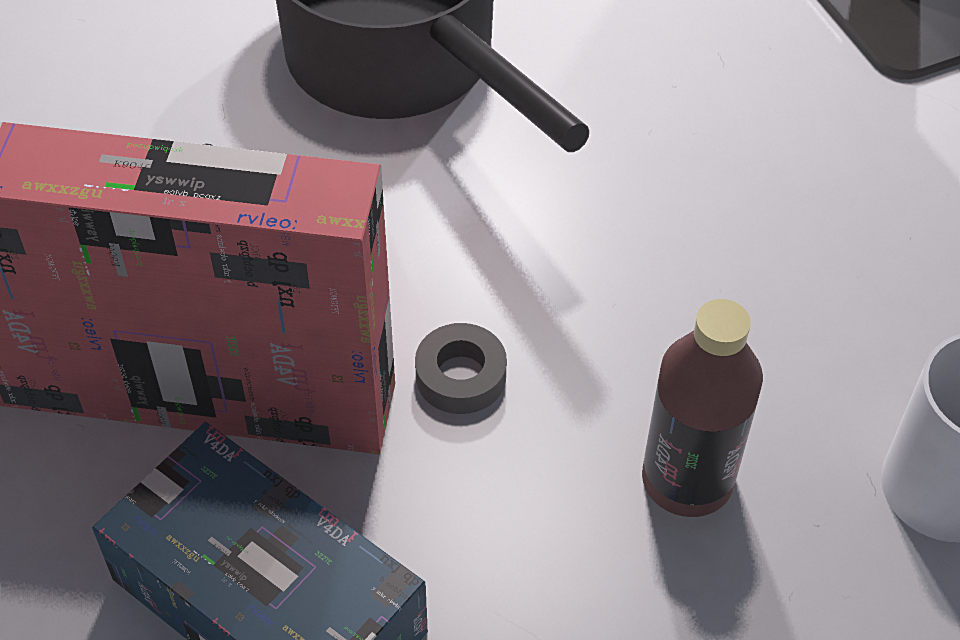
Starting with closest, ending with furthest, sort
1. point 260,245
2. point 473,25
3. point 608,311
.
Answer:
point 260,245, point 608,311, point 473,25

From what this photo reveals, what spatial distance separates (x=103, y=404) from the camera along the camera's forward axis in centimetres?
98.7

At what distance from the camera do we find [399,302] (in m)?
1.063

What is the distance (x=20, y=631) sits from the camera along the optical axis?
35.93 inches

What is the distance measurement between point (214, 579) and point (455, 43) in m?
0.427

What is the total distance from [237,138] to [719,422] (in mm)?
468

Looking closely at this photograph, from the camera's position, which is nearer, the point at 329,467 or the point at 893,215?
the point at 329,467

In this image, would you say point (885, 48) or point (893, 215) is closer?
point (893, 215)

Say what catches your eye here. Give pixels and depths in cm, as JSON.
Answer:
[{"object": "bottle", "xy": [702, 413], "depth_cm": 87.0}, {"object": "box", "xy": [251, 555], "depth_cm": 86.9}]

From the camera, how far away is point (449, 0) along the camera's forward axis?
1.243m

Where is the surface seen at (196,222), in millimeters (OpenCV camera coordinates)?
(-153, -52, 822)

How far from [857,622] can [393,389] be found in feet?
1.081

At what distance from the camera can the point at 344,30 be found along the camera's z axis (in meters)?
1.097

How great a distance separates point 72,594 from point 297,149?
0.385 meters

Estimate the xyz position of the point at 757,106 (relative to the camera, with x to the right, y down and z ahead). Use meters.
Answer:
(0.214, -0.165, 1.179)

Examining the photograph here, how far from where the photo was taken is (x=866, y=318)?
41.63 inches

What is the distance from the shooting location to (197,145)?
854 millimetres

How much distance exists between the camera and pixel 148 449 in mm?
989
